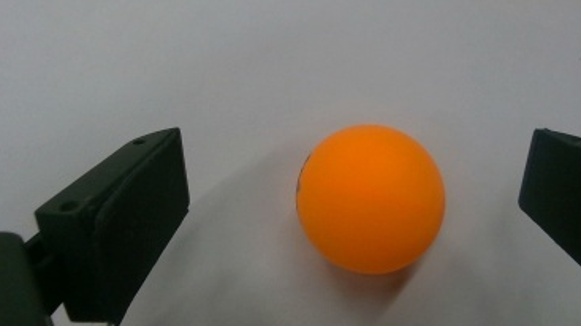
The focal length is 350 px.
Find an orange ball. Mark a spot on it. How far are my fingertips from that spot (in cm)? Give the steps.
Where the fingertips would meet: at (347, 142), depth ≈ 11.2 cm
Orange ball: at (371, 189), depth ≈ 8.0 cm
Ahead = object depth - fingertip depth = 8.0 - 11.2 = -3.2 cm
Right of the fingertips ≈ 0.3 cm
Down from the fingertips ≈ 1.0 cm
Straight-line distance = sqrt(ahead^2 + right^2 + down^2) = sqrt((-3.2)^2 + 0.3^2 + 1.0^2) = 3.4 cm
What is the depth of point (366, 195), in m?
0.08
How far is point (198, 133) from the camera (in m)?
0.12
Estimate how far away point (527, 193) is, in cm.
8.9
